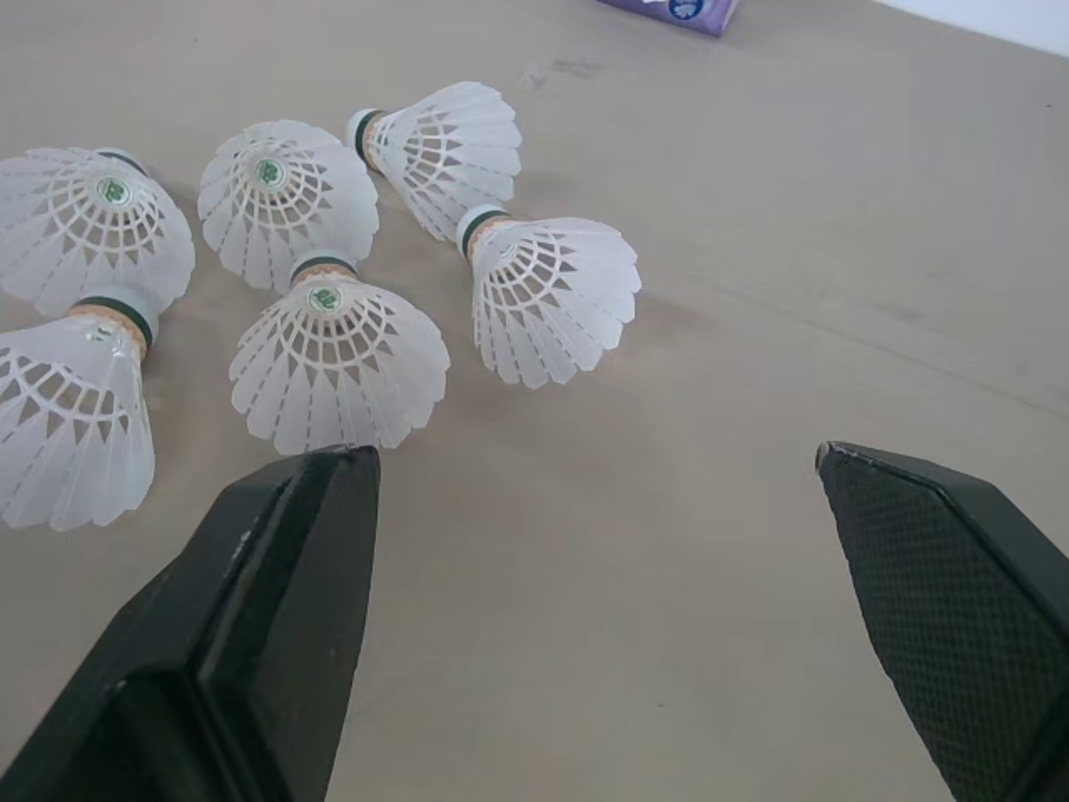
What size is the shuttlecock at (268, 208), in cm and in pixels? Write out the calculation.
Actual span ≈ 6.4 cm
Edge pixels: (206, 236), (364, 167)
Span in pixels = √((364 − 206)² + (236 − 167)²) = 172 px
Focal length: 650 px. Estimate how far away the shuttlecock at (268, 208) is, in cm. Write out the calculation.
Depth = focal length × actual span / span in pixels = 650 × 6.4 / 172 = 24.2 cm
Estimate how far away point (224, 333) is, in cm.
21.8
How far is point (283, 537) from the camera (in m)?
0.07
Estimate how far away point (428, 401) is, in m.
0.20
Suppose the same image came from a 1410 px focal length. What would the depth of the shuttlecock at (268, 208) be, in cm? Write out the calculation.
Depth = focal length × actual span / span in pixels = 1410 × 6.4 / 172 = 52.5 cm
